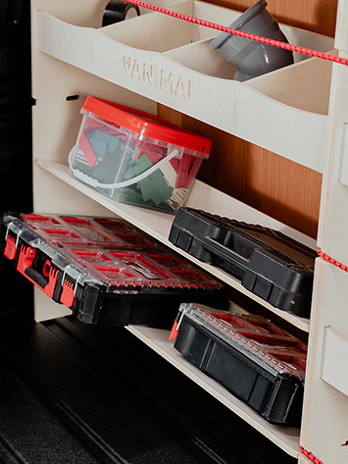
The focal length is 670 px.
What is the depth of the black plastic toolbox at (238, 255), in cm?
147.8
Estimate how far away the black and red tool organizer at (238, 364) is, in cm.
156.2
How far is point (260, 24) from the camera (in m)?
1.483
